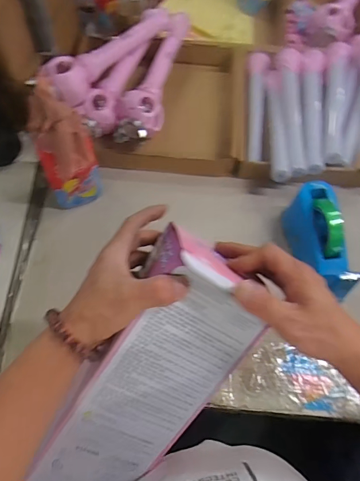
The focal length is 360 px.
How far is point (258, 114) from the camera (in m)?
0.79
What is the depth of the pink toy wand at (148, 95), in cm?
80.8
